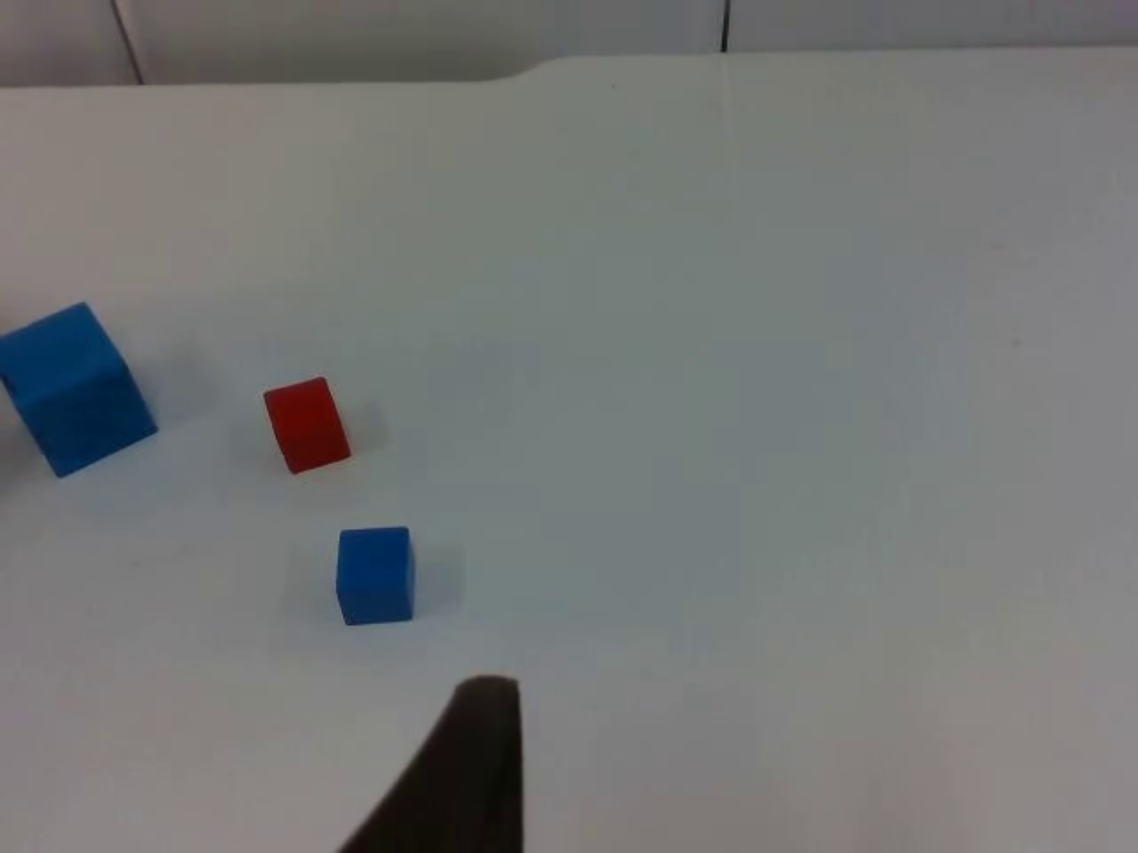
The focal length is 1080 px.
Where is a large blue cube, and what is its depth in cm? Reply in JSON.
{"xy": [72, 386], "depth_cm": 47.6}
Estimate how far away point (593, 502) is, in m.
0.488
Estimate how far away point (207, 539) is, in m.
0.481
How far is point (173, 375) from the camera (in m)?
0.547
